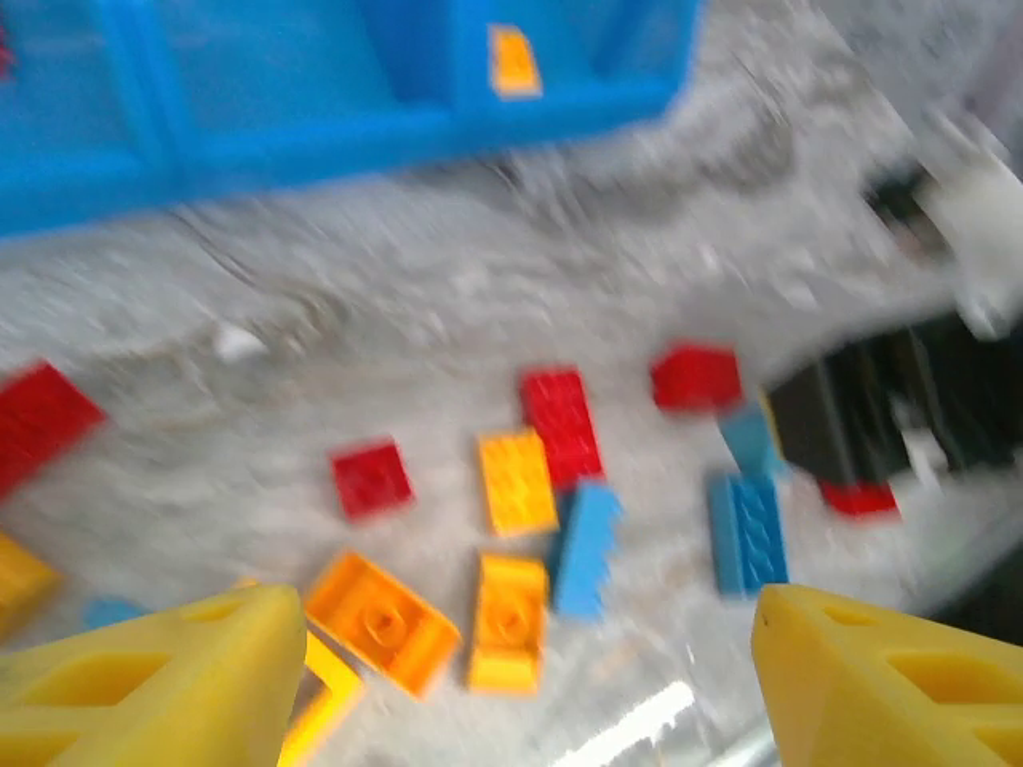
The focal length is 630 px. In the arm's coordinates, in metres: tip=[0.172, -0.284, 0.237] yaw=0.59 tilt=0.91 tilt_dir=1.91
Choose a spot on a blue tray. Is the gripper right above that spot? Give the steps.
Blue tray: at (139, 103)
Spot straight below the gripper: (391, 647)
Error right in the picture ≈ -0.129 m
Error up in the picture ≈ 0.210 m
Picture right, in the arm's axes = (cos(yaw), sin(yaw)) = (cos(0.59), sin(0.59)) = (0.831, 0.556)
Picture up, in the arm's axes = (-sin(yaw), cos(yaw)) = (-0.556, 0.831)
Move = error right · picture right + error up · picture up = -0.129 · (0.831, 0.556) + 0.210 · (-0.556, 0.831) = (-0.224, 0.103) m
Target = tip + move = (0.172, -0.284) + (-0.224, 0.103) = (-0.052, -0.181) m
Distance to move = √((-0.224)² + 0.103²) = 0.247 m
Lined up (within 0.02 m)? 0.247 ≥ 0.02, so no
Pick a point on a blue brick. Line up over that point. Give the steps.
Blue brick: at (747, 542)
Spot straight below the gripper: (391, 647)
Error right in the picture ≈ 0.185 m
Error up in the picture ≈ 0.054 m
Picture right, in the arm's axes = (cos(yaw), sin(yaw)) = (cos(0.59), sin(0.59)) = (0.831, 0.556)
Picture up, in the arm's axes = (-sin(yaw), cos(yaw)) = (-0.556, 0.831)
Move = error right · picture right + error up · picture up = 0.185 · (0.831, 0.556) + 0.054 · (-0.556, 0.831) = (0.124, 0.148) m
Target = tip + move = (0.172, -0.284) + (0.124, 0.148) = (0.296, -0.136) m
Distance to move = √(0.124² + 0.148²) = 0.193 m
Lined up already (within 0.02 m)? 0.193 ≥ 0.02, so no
